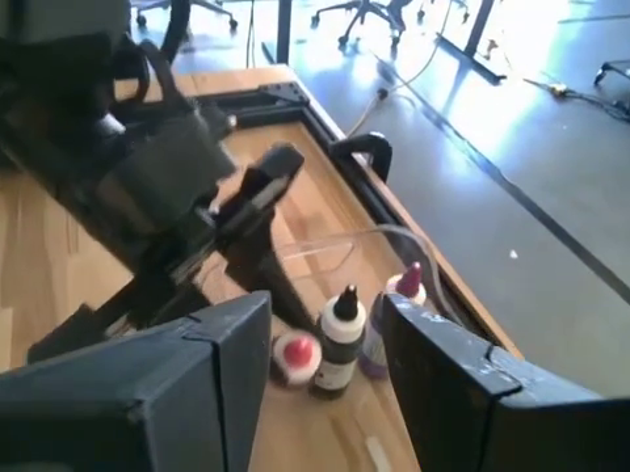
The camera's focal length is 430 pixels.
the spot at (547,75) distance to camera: 112.1 in
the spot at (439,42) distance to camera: 123.4 in
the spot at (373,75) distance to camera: 105.0 in
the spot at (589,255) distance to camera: 67.4 in
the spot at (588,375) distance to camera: 52.5 in
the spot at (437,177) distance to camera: 77.6 in
